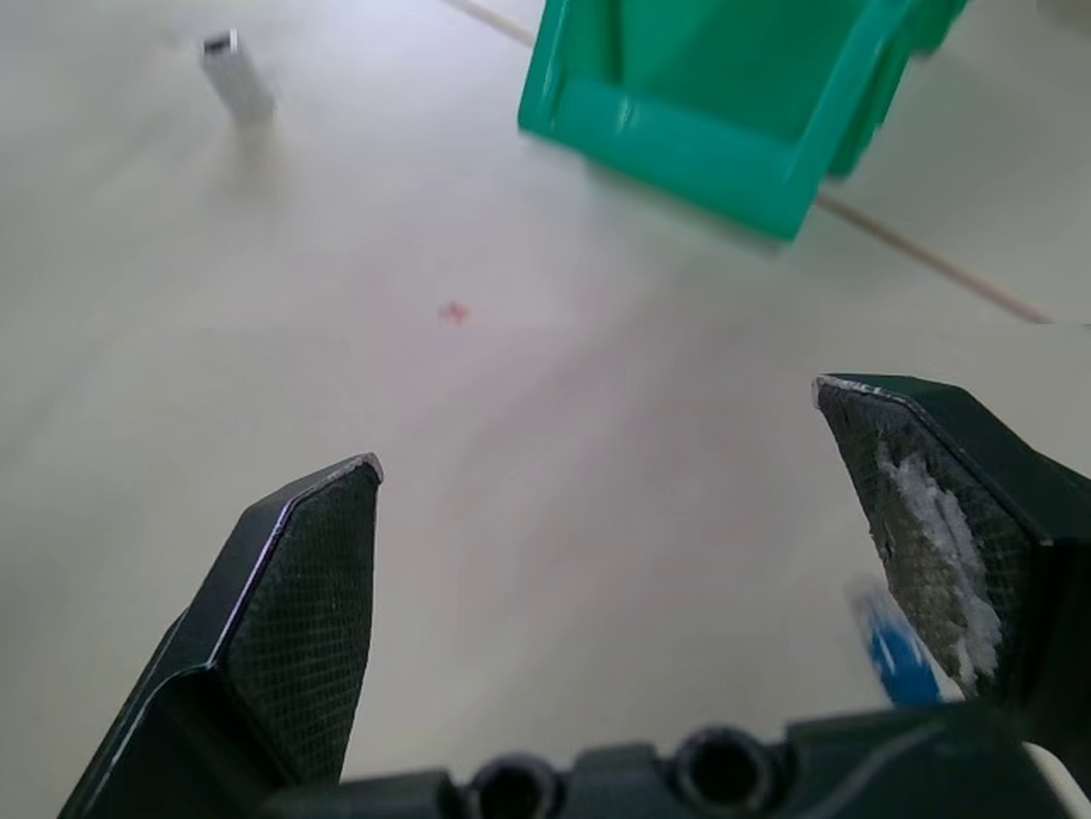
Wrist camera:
Taking its longest dimension, the small white coupler near [236, 77] measures about 2 in.
The z-distance from the camera to the small white coupler near [236, 77] is 12 in.
